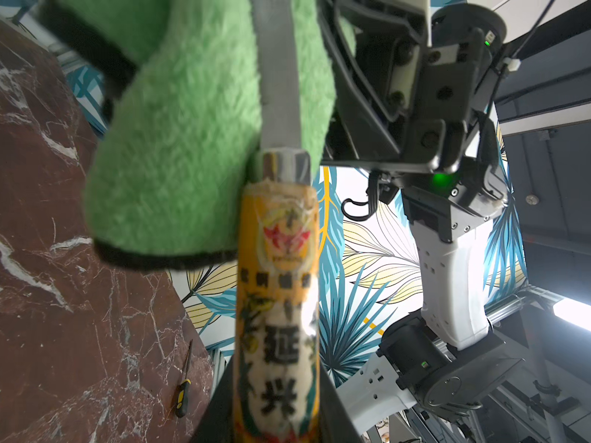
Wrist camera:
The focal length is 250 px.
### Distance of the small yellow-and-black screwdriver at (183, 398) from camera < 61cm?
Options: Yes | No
Yes

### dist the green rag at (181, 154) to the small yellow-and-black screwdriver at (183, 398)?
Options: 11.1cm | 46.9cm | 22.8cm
46.9cm

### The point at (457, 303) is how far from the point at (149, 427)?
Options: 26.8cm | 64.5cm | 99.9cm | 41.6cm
41.6cm

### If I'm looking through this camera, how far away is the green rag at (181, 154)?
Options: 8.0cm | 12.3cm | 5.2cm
5.2cm

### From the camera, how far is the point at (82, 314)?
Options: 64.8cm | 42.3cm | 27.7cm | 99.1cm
27.7cm

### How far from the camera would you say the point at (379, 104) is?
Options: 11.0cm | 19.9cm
11.0cm

